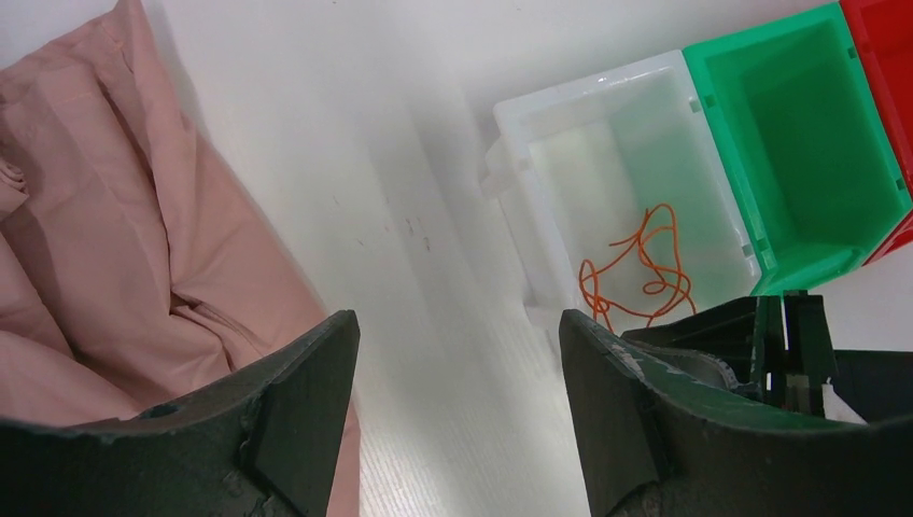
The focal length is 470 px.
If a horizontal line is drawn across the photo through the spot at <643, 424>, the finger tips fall above it.
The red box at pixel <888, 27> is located 41.2 cm from the end effector's fingertips.
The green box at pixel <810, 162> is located 33.8 cm from the end effector's fingertips.
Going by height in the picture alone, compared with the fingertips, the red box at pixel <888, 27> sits higher.
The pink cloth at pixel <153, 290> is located 19.5 cm from the end effector's fingertips.
